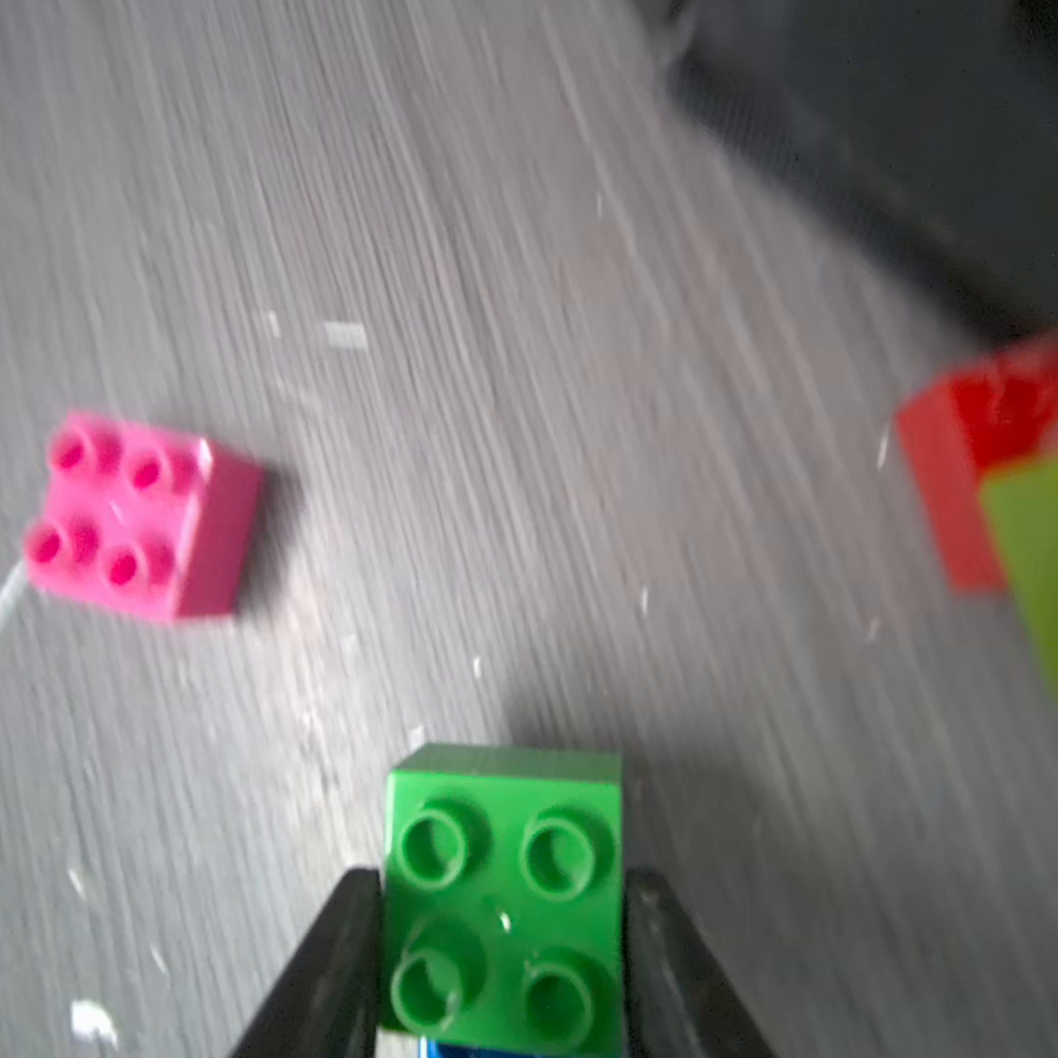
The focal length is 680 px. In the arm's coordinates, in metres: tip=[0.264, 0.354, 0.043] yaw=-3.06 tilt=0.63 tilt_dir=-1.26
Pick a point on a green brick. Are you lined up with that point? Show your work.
Green brick: at (504, 838)
Going straight down, the gripper lands at: (529, 901)
Gap right in the picture ~ -0.002 m
Gap up in the picture ~ 0.010 m
Picture right, in the arm's axes = (cos(yaw), sin(yaw)) = (cos(-3.06), sin(-3.06)) = (-0.997, -0.082)
Picture up, in the arm's axes = (-sin(yaw), cos(yaw)) = (0.082, -0.997)
Move = gap right * picture right + gap up * picture up = -0.002 * (-0.997, -0.082) + 0.010 * (0.082, -0.997) = (0.003, -0.010) m
Target = tip + move = (0.264, 0.354) + (0.003, -0.010) = (0.267, 0.344) m
Distance to move = sqrt(0.003**2 + (-0.010)**2) = 0.010 m
Lined up (within 0.02 m)? 0.010 < 0.02, so yes
